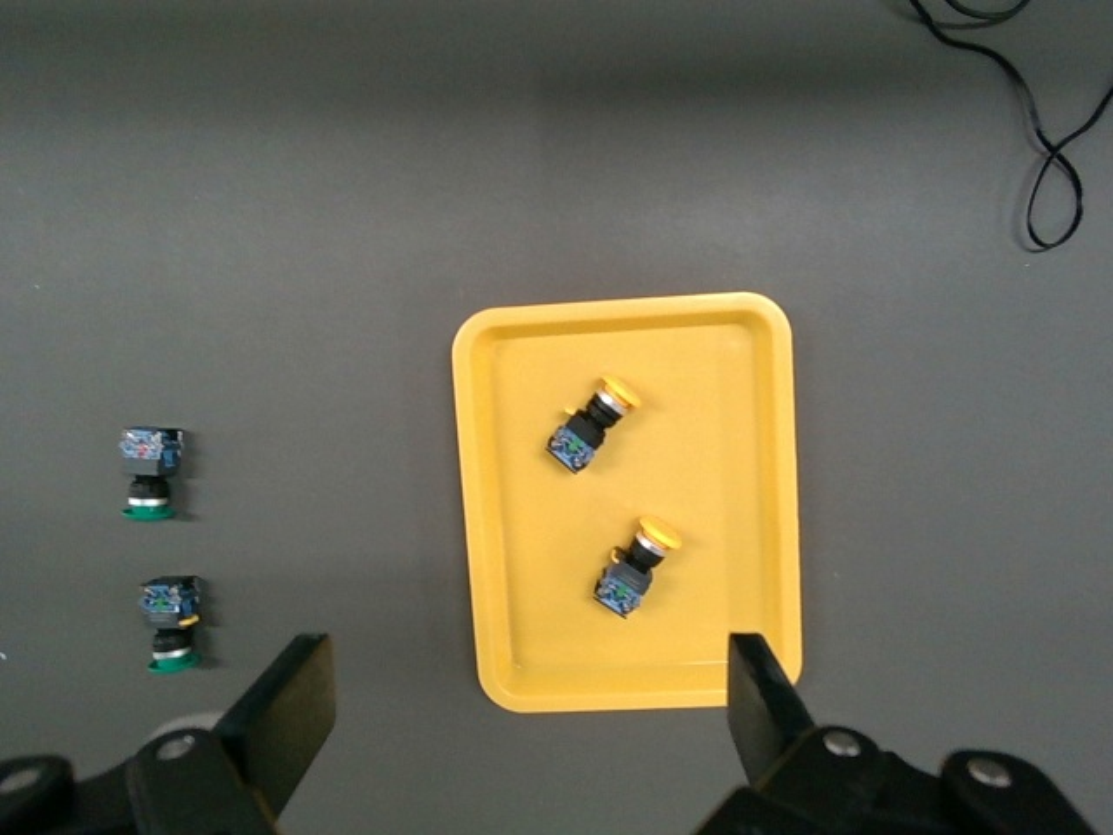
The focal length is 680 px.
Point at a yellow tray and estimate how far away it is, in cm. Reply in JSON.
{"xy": [701, 460], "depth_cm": 56.0}
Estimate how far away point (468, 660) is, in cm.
59.3
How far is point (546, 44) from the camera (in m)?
0.54
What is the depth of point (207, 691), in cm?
61.2
